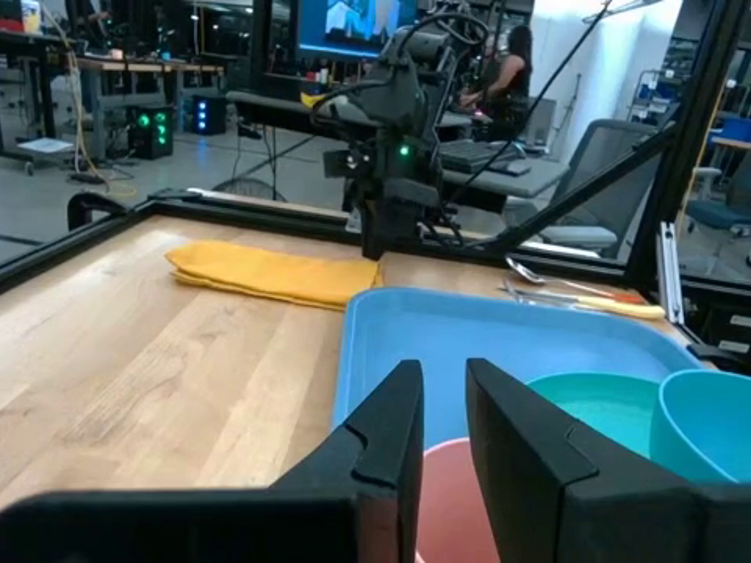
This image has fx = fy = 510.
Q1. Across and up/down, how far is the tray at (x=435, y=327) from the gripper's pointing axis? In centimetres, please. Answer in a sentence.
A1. To center the tray at (x=435, y=327) on the tool axis, the gripper moves 3.4 centimeters right and 16.6 centimeters down.

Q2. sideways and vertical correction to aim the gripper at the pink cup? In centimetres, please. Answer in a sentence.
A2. 1.2 centimeters right and 8.0 centimeters down should do it.

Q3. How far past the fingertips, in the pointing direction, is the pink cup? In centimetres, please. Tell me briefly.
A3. Approx. 7.1 centimeters.

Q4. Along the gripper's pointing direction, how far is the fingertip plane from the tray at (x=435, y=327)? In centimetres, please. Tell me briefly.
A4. Approx. 39.1 centimeters.

